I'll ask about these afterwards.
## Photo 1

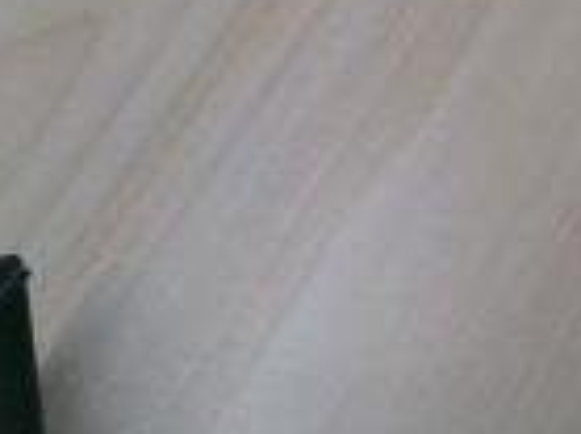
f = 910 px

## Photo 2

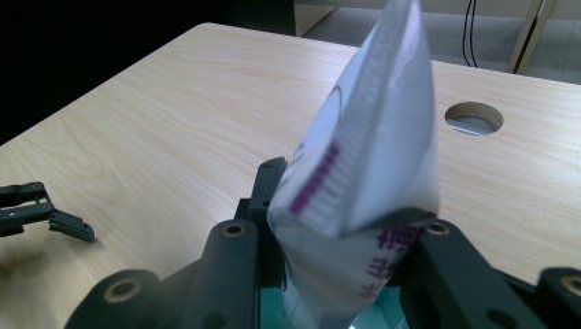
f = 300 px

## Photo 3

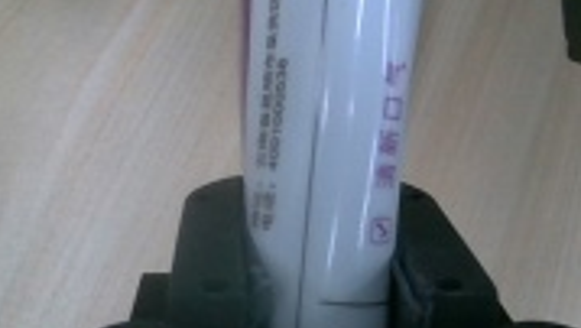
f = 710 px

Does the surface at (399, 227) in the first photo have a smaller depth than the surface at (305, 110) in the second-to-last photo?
Yes

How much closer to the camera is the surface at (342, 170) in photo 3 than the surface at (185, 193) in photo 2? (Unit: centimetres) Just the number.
22.2

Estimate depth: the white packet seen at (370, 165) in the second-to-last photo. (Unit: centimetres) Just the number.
5.8

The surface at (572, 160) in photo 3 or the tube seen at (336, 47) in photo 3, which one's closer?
tube seen at (336, 47) in photo 3

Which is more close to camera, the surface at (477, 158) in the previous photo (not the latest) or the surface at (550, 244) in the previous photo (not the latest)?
surface at (550, 244) in the previous photo (not the latest)

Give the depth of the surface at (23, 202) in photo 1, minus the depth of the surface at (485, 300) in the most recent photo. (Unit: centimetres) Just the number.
4.4

